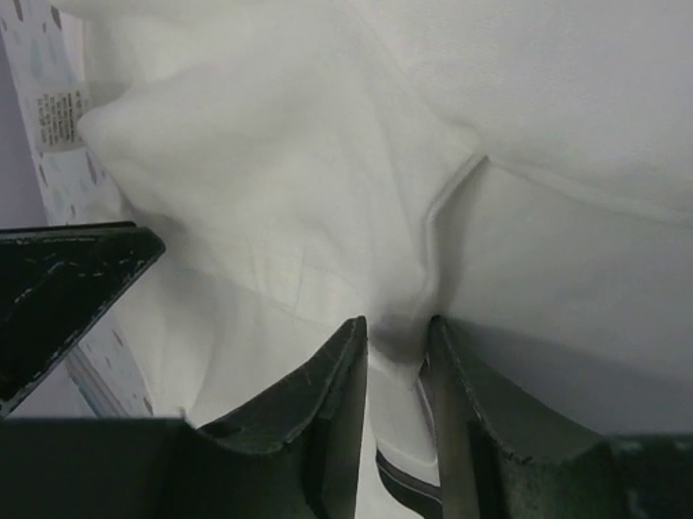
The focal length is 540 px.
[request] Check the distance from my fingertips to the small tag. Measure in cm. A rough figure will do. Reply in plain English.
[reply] approx 19 centimeters
